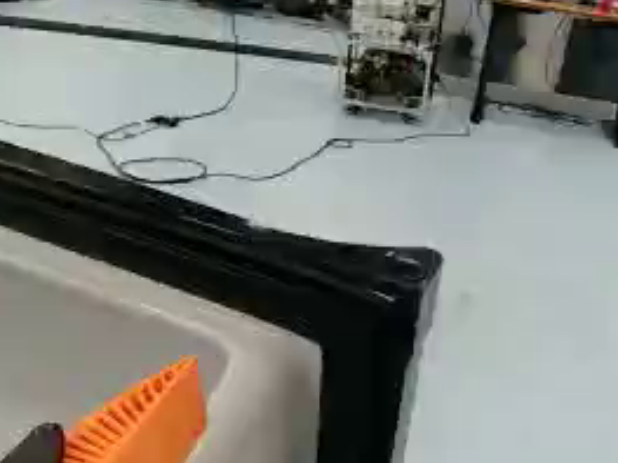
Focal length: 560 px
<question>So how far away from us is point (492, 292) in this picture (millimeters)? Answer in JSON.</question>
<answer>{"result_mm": 1730}</answer>
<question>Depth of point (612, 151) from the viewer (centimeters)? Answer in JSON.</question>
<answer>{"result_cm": 304.9}</answer>
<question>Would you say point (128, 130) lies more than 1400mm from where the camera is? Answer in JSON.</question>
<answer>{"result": true}</answer>
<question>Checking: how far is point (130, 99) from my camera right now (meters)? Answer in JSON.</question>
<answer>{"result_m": 3.286}</answer>
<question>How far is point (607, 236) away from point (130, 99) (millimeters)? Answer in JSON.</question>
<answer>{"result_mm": 2541}</answer>
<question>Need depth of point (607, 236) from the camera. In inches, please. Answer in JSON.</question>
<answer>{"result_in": 82.3}</answer>
